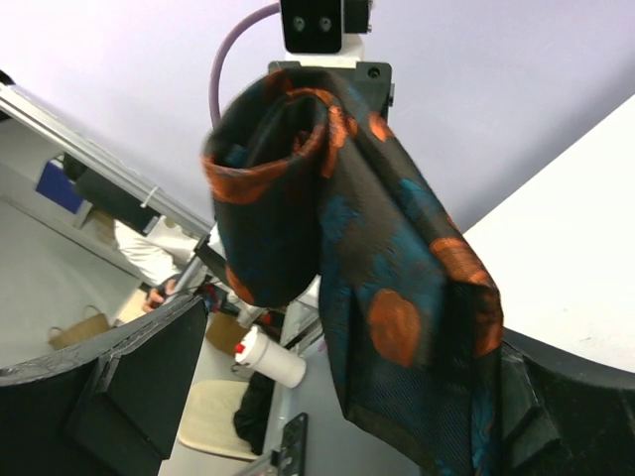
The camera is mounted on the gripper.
Input: Need depth of the spot at [102, 17] from the camera. Measure in centimeters. Reply in plain English.
Output: Roughly 63.9 cm from the viewpoint.
Input: I want to know how far the spot at [120, 382] is from the camera. Measure in centimeters. Reply in plain English.
Output: About 8.7 cm.
Input: Can you tell me which is farther away, the spot at [23, 306] or the spot at [63, 67]? Reply in plain English.
Output: The spot at [23, 306], by depth.
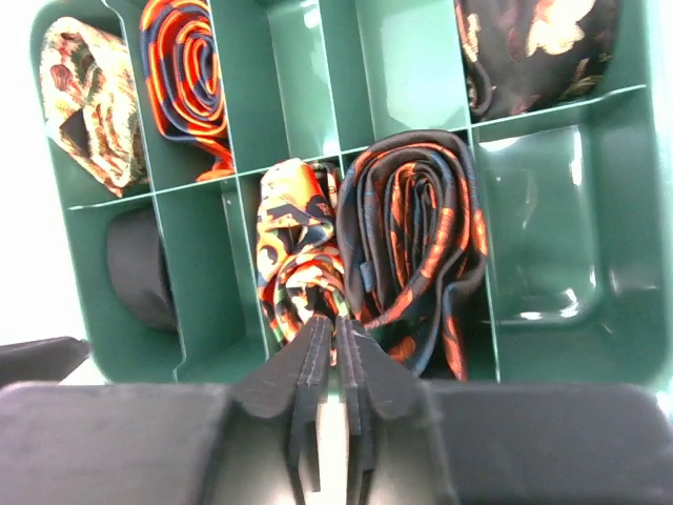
Input: Need depth of the spot at [307, 187] from the camera. Measure in centimeters. Reply in plain English.
Output: Roughly 19.8 cm from the viewpoint.
Input: I want to know how far the spot at [576, 89] is from the camera. Measure in centimeters. Reply in plain English.
Output: About 18.5 cm.
Input: Can you tell me which is farther away, the spot at [287, 389] or the spot at [590, 289]? Reply in plain English.
Output: The spot at [590, 289], by depth.
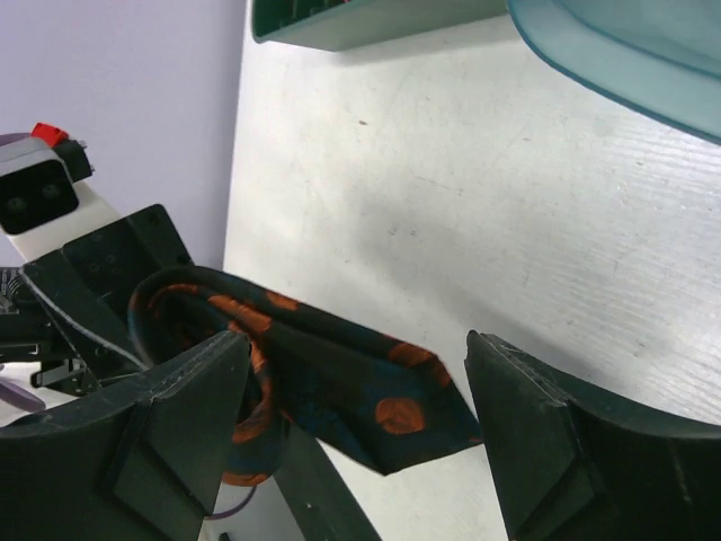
Input: Need depth of the spot at [415, 354] from the camera. Measure in centimeters. Reply in plain English.
Output: Roughly 18.0 cm from the viewpoint.
Input: I want to know how far the spot at [115, 301] is from the camera. Measure in centimeters. Reply in plain English.
Output: About 24.6 cm.
Input: Can you tell me which is farther away, the spot at [496, 145] or the spot at [117, 390]? Reply in plain English.
Output: The spot at [496, 145], by depth.
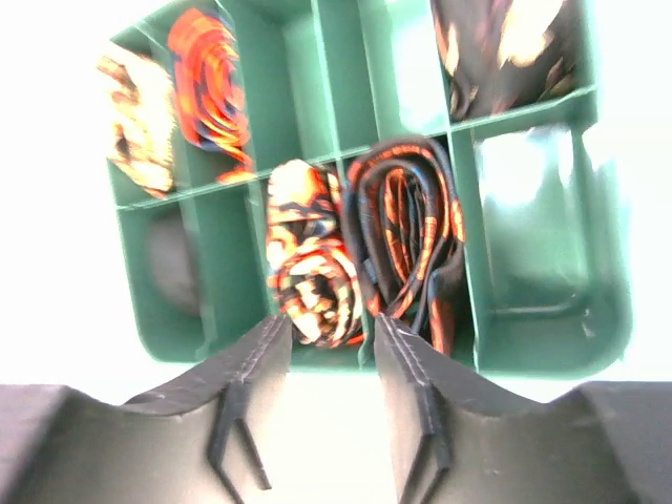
Input: Need depth of the spot at [659, 300] from the camera. Measure in centimeters. Reply in plain English.
Output: Roughly 22.5 cm from the viewpoint.
Input: I want to know how far the spot at [450, 239] is from the camera. Measure in centimeters. Reply in plain English.
Output: About 21.2 cm.
Input: Can you tell me which is farther away, the spot at [628, 205] or the spot at [155, 124]? Reply in plain English.
Output: The spot at [155, 124], by depth.
